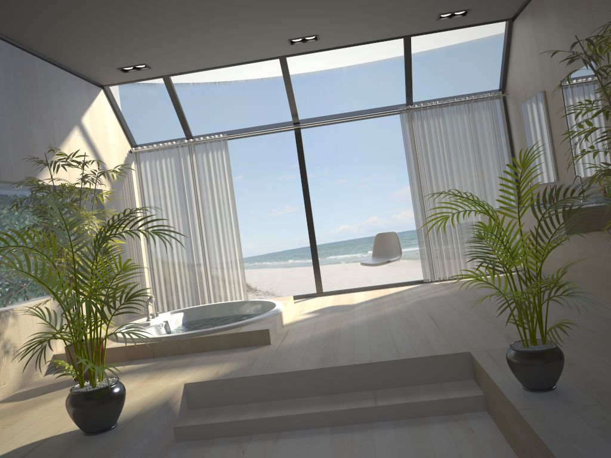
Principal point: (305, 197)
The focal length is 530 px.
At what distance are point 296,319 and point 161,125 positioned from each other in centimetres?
1182

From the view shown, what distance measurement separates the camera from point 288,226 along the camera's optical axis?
16.6 m

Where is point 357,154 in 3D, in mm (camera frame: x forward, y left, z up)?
(16617, -1624, 1340)

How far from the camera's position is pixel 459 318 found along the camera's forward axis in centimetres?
422

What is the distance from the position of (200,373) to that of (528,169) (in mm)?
4101

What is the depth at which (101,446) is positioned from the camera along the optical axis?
256cm

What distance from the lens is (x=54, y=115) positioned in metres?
4.90

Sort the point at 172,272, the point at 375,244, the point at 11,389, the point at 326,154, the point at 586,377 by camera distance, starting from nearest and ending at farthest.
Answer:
the point at 586,377 → the point at 11,389 → the point at 375,244 → the point at 172,272 → the point at 326,154

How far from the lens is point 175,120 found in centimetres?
1588

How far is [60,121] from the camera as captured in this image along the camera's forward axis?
4990 mm

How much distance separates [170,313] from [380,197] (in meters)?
11.5

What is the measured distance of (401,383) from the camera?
3.31 m

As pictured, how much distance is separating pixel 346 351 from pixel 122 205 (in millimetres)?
3525

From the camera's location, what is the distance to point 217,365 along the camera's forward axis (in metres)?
3.77

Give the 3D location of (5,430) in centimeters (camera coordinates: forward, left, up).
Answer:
(299, 170, -132)

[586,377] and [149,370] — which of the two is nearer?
[586,377]

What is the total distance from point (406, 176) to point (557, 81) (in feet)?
38.3

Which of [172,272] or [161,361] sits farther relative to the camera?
[172,272]

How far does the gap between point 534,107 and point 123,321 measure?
480cm

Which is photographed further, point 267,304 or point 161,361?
point 267,304

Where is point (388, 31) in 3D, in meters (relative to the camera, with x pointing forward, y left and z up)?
(5.46, -0.86, 1.72)

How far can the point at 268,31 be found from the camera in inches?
196

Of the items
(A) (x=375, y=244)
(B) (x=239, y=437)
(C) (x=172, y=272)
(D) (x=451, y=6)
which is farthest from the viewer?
(C) (x=172, y=272)
